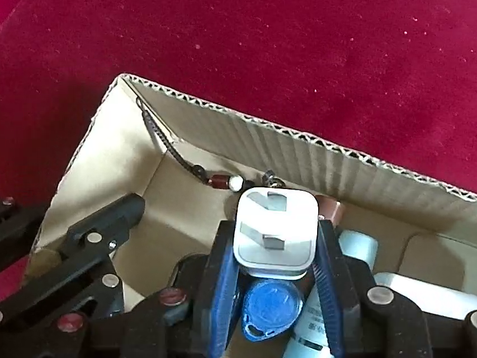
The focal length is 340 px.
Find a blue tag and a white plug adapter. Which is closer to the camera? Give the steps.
Blue tag: pixel (270, 307), depth ≈ 13.7 cm
White plug adapter: pixel (275, 230), depth ≈ 10.8 cm
Comparison: 10.8 < 13.7
Closer: white plug adapter
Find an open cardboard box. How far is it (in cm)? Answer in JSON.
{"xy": [392, 173], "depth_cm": 11.2}
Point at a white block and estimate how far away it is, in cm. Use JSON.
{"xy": [427, 299], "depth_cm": 11.2}
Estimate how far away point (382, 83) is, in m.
0.20
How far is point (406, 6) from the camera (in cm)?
21.4
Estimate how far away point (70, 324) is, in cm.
6.1
